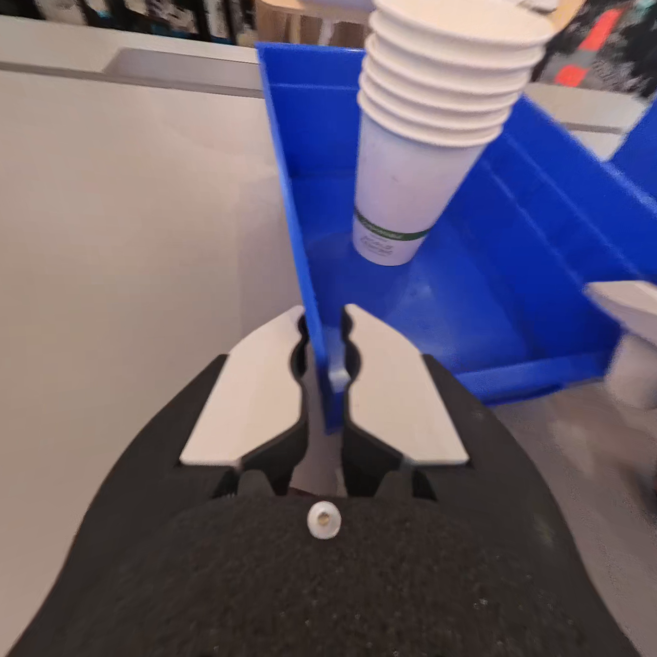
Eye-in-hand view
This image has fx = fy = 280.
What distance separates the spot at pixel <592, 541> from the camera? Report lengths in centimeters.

16.1 centimeters.

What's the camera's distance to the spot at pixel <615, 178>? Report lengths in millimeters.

174 millimeters.

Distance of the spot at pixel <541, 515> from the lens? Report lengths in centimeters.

5.3 centimeters.

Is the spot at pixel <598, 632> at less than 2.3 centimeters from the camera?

No.

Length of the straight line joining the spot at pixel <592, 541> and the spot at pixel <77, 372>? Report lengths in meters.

0.333 meters.

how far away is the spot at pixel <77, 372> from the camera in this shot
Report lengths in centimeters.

18.0 centimeters.

